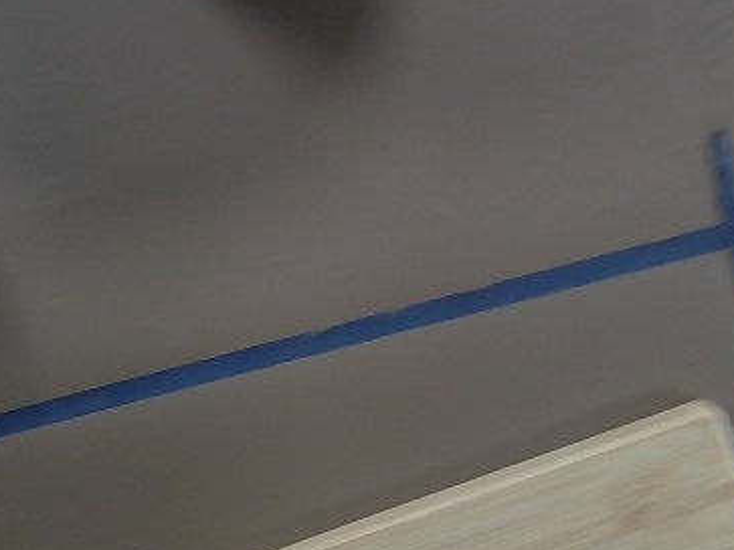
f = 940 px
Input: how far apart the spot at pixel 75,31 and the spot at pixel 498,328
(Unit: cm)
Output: 20.6
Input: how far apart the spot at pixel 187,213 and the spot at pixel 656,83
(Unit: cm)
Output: 18.9
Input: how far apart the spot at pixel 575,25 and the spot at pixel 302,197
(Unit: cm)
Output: 12.4
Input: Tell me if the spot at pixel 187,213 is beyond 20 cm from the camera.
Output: yep
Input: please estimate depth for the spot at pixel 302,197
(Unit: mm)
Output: 372
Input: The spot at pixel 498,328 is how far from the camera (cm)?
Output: 37.4
